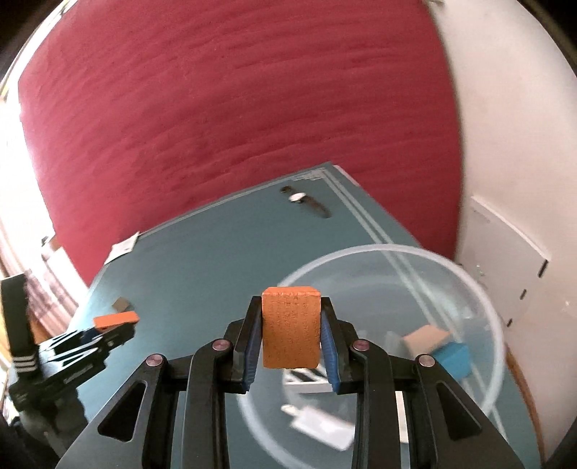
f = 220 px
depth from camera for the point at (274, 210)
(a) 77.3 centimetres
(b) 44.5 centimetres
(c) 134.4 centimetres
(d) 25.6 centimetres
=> (b)
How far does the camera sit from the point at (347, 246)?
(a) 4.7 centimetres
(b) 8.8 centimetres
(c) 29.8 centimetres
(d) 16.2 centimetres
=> (c)
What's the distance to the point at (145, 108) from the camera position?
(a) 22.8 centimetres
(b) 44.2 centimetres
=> (b)
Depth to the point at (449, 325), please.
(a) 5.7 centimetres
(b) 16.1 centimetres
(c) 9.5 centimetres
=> (b)
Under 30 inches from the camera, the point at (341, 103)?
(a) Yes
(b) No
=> (a)
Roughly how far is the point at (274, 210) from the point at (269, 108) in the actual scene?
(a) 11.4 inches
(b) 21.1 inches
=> (a)
